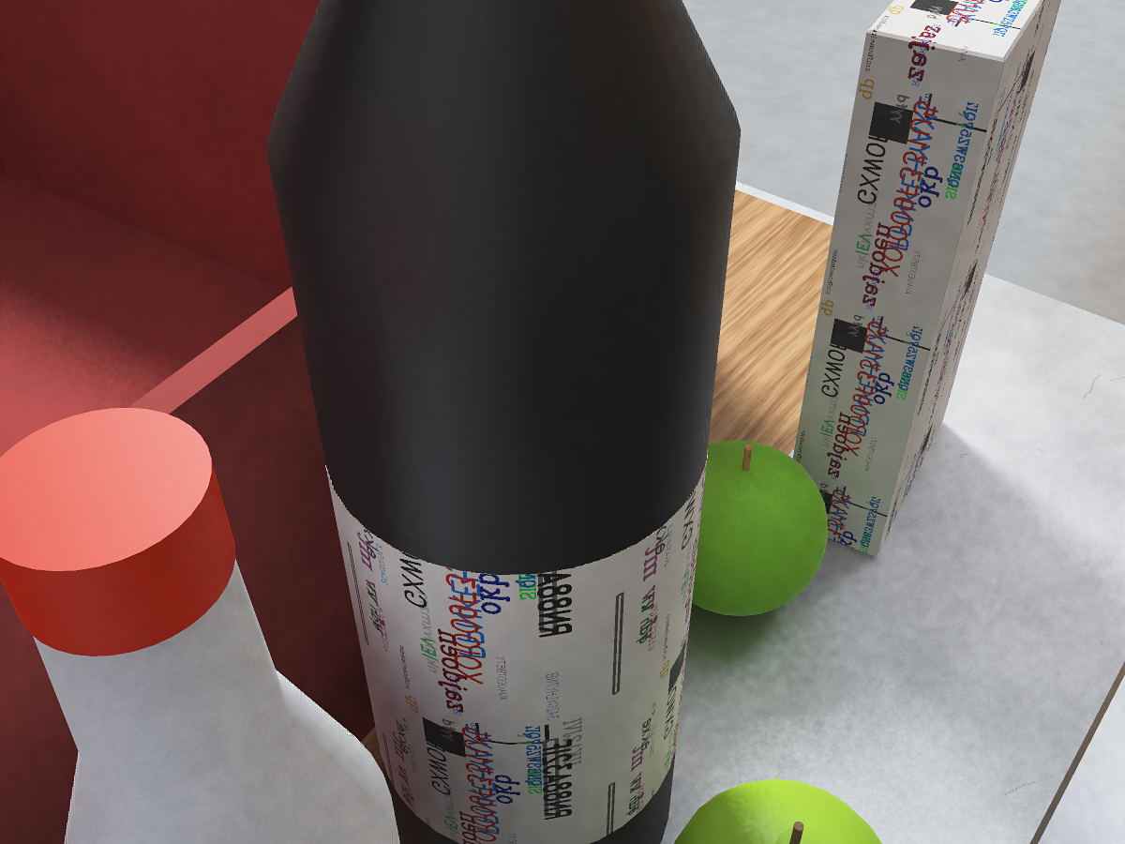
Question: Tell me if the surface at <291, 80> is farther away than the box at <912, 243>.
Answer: no

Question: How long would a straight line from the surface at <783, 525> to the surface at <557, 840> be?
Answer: 5.2 inches

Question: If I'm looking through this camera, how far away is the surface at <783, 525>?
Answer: 15.6 inches

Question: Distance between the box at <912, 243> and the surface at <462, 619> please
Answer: 7.6 inches

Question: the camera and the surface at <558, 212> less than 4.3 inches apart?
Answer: no

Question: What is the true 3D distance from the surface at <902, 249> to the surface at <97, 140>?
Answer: 16.0 inches

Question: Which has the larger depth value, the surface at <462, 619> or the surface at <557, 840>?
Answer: the surface at <557, 840>

